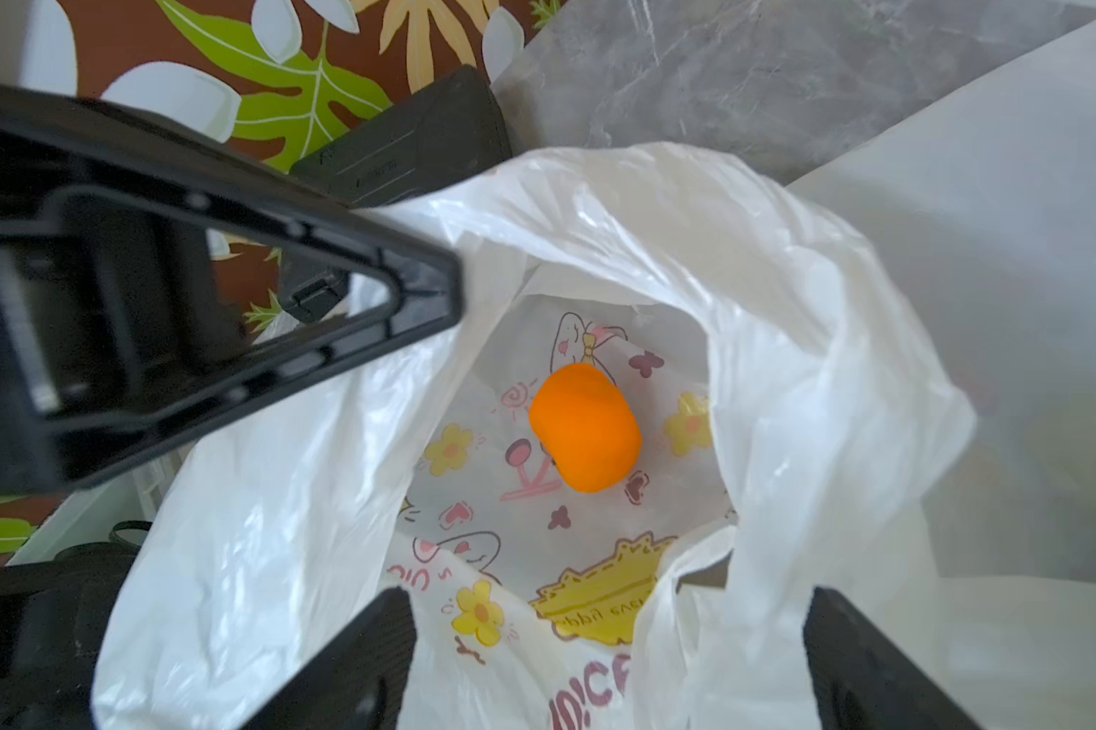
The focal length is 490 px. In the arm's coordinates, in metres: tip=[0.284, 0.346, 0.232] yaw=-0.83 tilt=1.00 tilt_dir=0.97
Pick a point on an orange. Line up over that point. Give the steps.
Orange: pixel (601, 423)
Going straight down, the gripper lands at: (730, 623)
Gap right in the picture: about -0.048 m
Gap up in the picture: about 0.086 m
Picture right, in the arm's axes = (cos(yaw), sin(yaw)) = (cos(-0.83), sin(-0.83)) = (0.675, -0.738)
Picture up, in the arm's axes = (-sin(yaw), cos(yaw)) = (0.738, 0.675)
Move = gap right * picture right + gap up * picture up = -0.048 * (0.675, -0.738) + 0.086 * (0.738, 0.675) = (0.031, 0.093) m
New position = tip + move = (0.284, 0.346) + (0.031, 0.093) = (0.315, 0.439) m
Length of the move = sqrt(0.031^2 + 0.093^2) = 0.098 m
Lined up before moving (within 0.02 m)? 0.098 >= 0.02, so no
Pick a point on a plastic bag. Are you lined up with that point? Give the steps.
Plastic bag: pixel (544, 678)
Going straight down, the gripper lands at: (730, 623)
Gap right in the picture: about -0.074 m
Gap up in the picture: about -0.022 m
Picture right, in the arm's axes = (cos(yaw), sin(yaw)) = (cos(-0.83), sin(-0.83)) = (0.675, -0.738)
Picture up, in the arm's axes = (-sin(yaw), cos(yaw)) = (0.738, 0.675)
Move = gap right * picture right + gap up * picture up = -0.074 * (0.675, -0.738) + (-0.022) * (0.738, 0.675) = (-0.066, 0.040) m
New position = tip + move = (0.284, 0.346) + (-0.066, 0.040) = (0.218, 0.386) m
Length of the move = sqrt((-0.066)^2 + 0.040^2) = 0.077 m
Lined up (within 0.02 m)? 0.077 >= 0.02, so no
